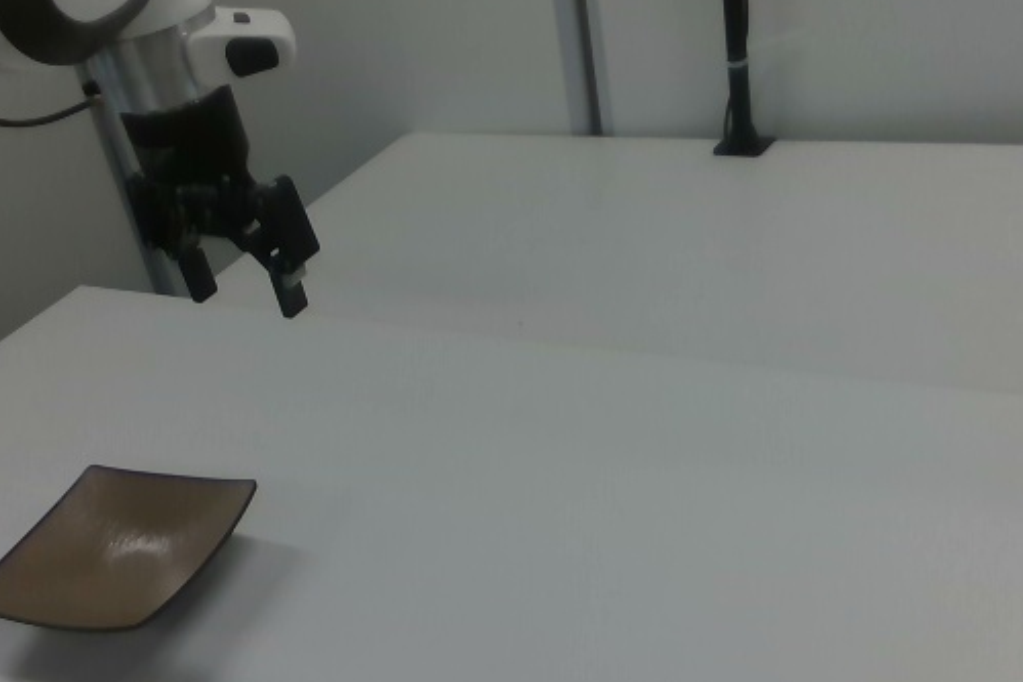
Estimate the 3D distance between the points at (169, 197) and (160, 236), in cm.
5.1
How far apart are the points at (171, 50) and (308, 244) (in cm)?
15.8
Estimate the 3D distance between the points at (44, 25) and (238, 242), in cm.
21.6
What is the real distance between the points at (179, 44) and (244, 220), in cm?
13.0
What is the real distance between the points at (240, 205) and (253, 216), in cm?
2.4
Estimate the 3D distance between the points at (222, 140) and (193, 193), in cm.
5.5
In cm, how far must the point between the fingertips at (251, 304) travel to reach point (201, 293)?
4.5
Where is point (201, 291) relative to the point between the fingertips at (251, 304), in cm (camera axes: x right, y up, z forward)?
-4.0, 1.1, 1.7
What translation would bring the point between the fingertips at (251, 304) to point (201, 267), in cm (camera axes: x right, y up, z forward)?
-3.9, 2.9, 1.3
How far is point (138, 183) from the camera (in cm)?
89.3
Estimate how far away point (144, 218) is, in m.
0.91
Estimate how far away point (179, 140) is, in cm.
81.1
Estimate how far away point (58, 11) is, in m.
0.68
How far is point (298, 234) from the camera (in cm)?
85.9
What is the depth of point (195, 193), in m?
0.86
